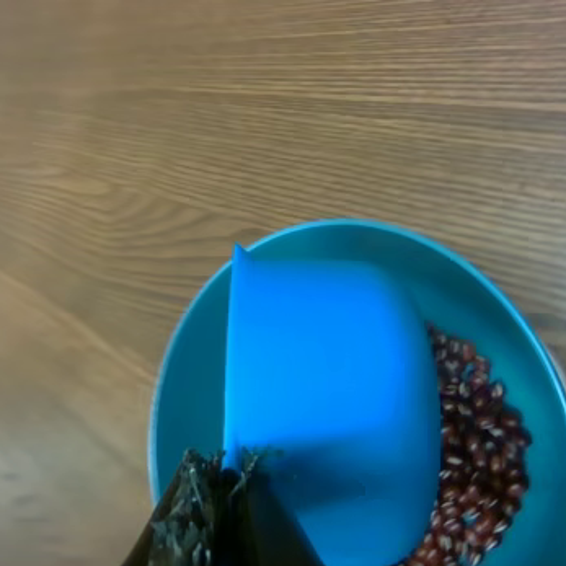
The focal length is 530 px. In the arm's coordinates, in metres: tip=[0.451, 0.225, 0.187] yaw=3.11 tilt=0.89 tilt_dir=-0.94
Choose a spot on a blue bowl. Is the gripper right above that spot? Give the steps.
Blue bowl: at (537, 543)
Spot straight below the gripper: (460, 448)
Offset right in the picture ≈ 0.024 m
Offset up in the picture ≈ -0.030 m
Picture right, in the arm's axes = (cos(yaw), sin(yaw)) = (cos(3.11), sin(3.11)) = (-1.000, 0.032)
Picture up, in the arm's axes = (-sin(yaw), cos(yaw)) = (-0.032, -1.000)
Move = offset right × picture right + offset up × picture up = 0.024 × (-1.000, 0.032) + (-0.030) × (-0.032, -1.000) = (-0.023, 0.031) m
Target = tip + move = (0.451, 0.225) + (-0.023, 0.031) = (0.428, 0.256) m
Distance to move = √((-0.023)² + 0.031²) = 0.039 m
Lined up (within 0.02 m)? 0.039 ≥ 0.02, so no
